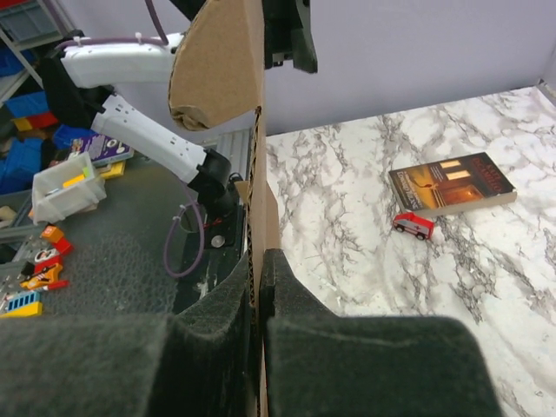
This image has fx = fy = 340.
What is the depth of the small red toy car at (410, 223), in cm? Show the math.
Real size ≈ 6.9 cm
Edges: (394, 217), (432, 232)
Size in pixels = √((432 - 394)² + (232 - 217)²) = 41 px
Depth = focal length × real size / size in pixels = 340 × 6.9 / 41 = 57.2 cm
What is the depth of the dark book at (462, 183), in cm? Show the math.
Real size ≈ 19.9 cm
Edges: (396, 196), (504, 176)
Size in pixels = √((504 - 396)² + (196 - 176)²) = 110 px
Depth = focal length × real size / size in pixels = 340 × 19.9 / 110 = 61.5 cm
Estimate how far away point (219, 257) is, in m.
0.691
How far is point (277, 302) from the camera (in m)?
0.085
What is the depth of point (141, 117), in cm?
59.7
